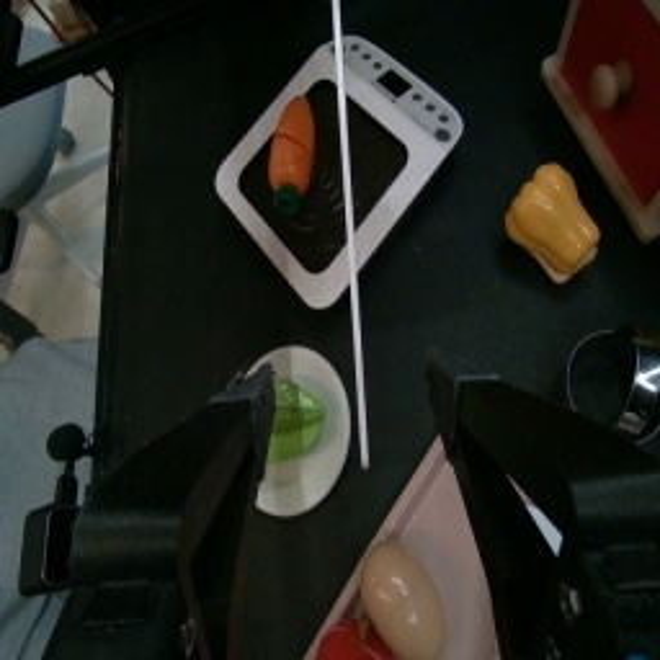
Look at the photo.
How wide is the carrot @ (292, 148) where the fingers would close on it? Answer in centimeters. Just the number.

3.1

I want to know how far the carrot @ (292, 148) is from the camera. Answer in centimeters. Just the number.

29.8

